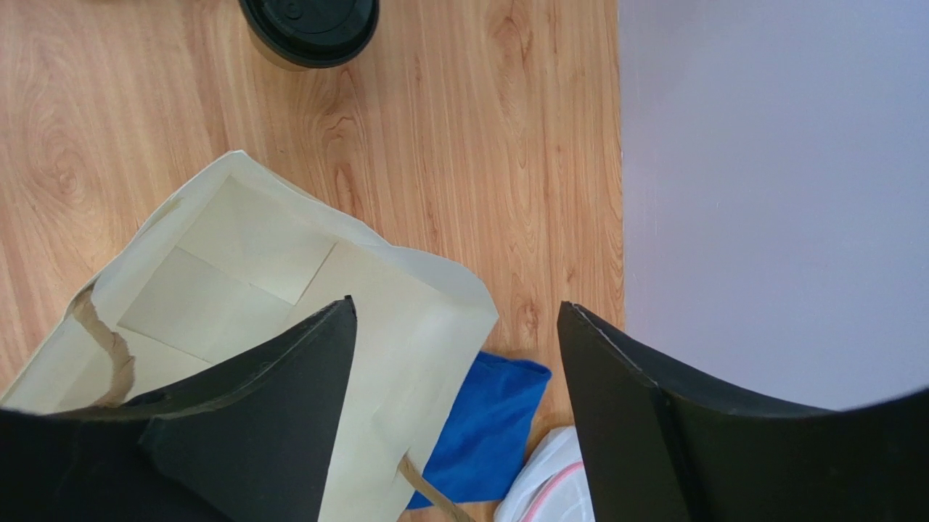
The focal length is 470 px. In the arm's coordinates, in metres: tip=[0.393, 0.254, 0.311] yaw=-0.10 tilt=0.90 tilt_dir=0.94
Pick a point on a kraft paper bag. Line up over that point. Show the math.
Kraft paper bag: at (243, 256)
Where the gripper would land: (277, 240)
Offset right in the image ≈ -0.026 m
Offset up in the image ≈ -0.012 m
Image right, in the arm's axes = (cos(yaw), sin(yaw)) = (cos(-0.10), sin(-0.10)) = (0.995, -0.100)
Image up, in the arm's axes = (-sin(yaw), cos(yaw)) = (0.100, 0.995)
Move = offset right · image right + offset up · image up = -0.026 · (0.995, -0.100) + (-0.012) · (0.100, 0.995) = (-0.027, -0.009) m
Goal = tip + move = (0.393, 0.254) + (-0.027, -0.009) = (0.366, 0.245) m
Distance to move = √((-0.027)² + (-0.009)²) = 0.028 m
Lined up before moving (within 0.02 m)? 0.028 ≥ 0.02, so no
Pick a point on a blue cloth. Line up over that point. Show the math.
Blue cloth: at (475, 461)
Where the gripper would land: (277, 240)
Offset right in the image ≈ 0.180 m
Offset up in the image ≈ -0.244 m
Image right, in the arm's axes = (cos(yaw), sin(yaw)) = (cos(-0.10), sin(-0.10)) = (0.995, -0.100)
Image up, in the arm's axes = (-sin(yaw), cos(yaw)) = (0.100, 0.995)
Move = offset right · image right + offset up · image up = 0.180 · (0.995, -0.100) + (-0.244) · (0.100, 0.995) = (0.155, -0.261) m
Goal = tip + move = (0.393, 0.254) + (0.155, -0.261) = (0.548, -0.007) m
Distance to move = √(0.155² + (-0.261)²) = 0.304 m
Lined up before moving (within 0.02 m)? 0.304 ≥ 0.02, so no
